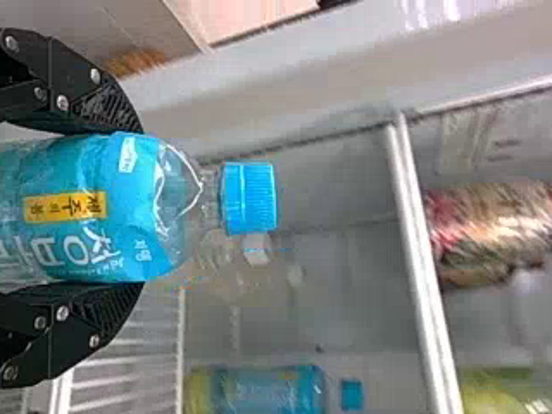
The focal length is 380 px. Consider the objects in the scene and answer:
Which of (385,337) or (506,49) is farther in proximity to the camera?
(385,337)

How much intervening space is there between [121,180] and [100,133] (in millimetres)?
30

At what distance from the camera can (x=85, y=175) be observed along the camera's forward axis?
13.6 centimetres

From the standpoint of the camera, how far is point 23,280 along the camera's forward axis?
5.83 inches

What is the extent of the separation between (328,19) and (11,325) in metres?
0.238

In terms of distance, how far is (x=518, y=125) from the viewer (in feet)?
1.089

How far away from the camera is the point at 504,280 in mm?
409

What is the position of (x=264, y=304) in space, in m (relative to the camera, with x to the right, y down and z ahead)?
(-0.019, 0.161, 0.620)

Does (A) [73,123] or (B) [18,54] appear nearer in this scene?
(B) [18,54]

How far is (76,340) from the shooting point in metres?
0.123

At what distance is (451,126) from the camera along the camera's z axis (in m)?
0.328

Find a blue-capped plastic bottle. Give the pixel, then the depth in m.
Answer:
(68,250), 0.135 m

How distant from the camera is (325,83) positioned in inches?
10.31

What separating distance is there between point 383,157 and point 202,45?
3.496 ft

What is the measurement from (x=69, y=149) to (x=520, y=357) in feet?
1.871

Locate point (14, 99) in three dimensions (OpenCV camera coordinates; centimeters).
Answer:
(-7.8, -3.2, 10.9)

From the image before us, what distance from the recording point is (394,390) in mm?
517

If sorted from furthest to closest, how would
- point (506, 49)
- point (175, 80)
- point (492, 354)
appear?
point (492, 354), point (175, 80), point (506, 49)
